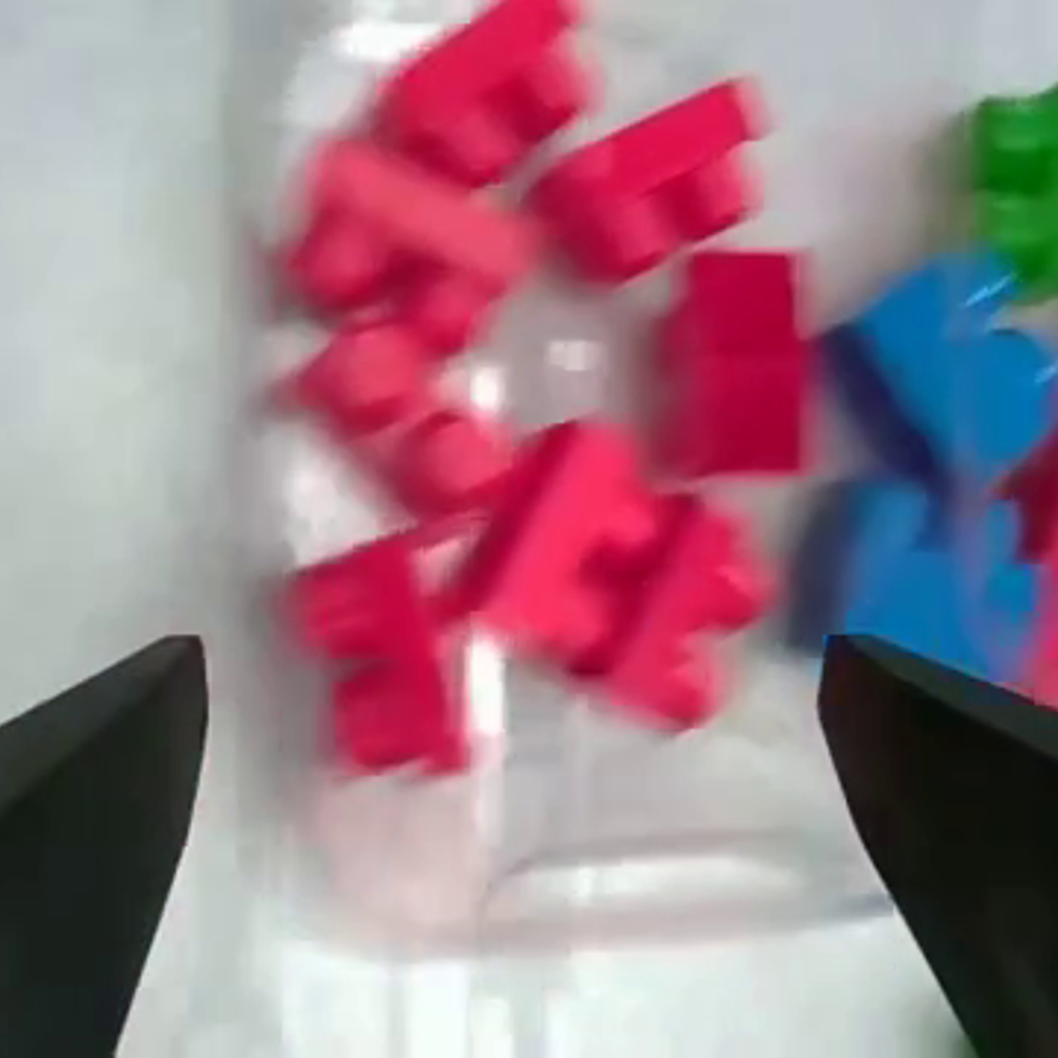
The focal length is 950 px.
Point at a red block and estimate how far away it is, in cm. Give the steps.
Location: (648, 189)
Edges: (556, 237), (756, 137)
Span in pixels = √((756 − 556)² + (237 − 137)²) = 224 px
Real span ≈ 6.5 cm
Distance = focal length × real span / span in pixels = 950 × 6.5 / 224 = 27.6 cm
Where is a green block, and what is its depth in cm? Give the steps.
Location: (1047, 136)
Edges: (1047, 92), (1047, 295)
Span in pixels = 295 − 92 = 203 px
Real span ≈ 6.7 cm
Distance = focal length × real span / span in pixels = 950 × 6.7 / 203 = 31.4 cm
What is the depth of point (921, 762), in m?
0.09
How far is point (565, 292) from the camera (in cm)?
29.9
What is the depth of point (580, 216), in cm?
27.4
